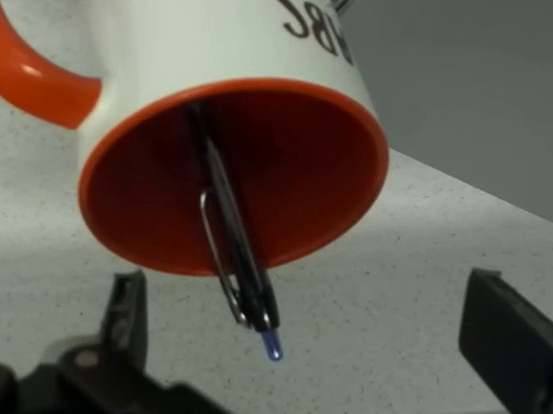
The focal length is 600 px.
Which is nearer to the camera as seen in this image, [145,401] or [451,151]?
[145,401]

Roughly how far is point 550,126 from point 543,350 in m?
0.185

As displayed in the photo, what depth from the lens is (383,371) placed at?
1.214 feet

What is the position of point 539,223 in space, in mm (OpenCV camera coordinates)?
(160, 11, 401)

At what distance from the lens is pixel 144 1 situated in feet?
0.488

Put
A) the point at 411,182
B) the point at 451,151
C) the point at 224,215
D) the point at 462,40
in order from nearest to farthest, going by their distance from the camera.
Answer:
1. the point at 224,215
2. the point at 462,40
3. the point at 451,151
4. the point at 411,182

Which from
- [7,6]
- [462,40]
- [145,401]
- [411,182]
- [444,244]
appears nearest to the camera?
[145,401]

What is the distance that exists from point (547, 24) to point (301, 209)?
127 mm

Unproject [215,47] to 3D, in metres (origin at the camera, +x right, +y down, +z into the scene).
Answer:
(-0.014, -0.035, 0.134)

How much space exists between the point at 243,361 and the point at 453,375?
0.412ft

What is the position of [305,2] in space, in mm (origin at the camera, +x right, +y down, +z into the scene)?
(7, -52, 155)

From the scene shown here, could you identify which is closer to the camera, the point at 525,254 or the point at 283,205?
the point at 283,205

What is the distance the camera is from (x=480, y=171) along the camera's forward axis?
0.312 metres

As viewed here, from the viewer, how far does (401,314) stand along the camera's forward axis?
39.2cm

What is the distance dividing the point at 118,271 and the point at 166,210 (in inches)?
7.60

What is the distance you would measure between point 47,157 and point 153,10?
0.151 metres

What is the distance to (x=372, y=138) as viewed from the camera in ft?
0.497

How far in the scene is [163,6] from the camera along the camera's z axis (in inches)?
5.70

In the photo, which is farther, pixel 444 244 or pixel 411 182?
pixel 444 244

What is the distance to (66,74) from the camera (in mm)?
133

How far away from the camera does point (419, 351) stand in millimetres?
381

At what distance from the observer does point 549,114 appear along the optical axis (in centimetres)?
28.7

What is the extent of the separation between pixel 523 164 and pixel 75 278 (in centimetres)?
25.7
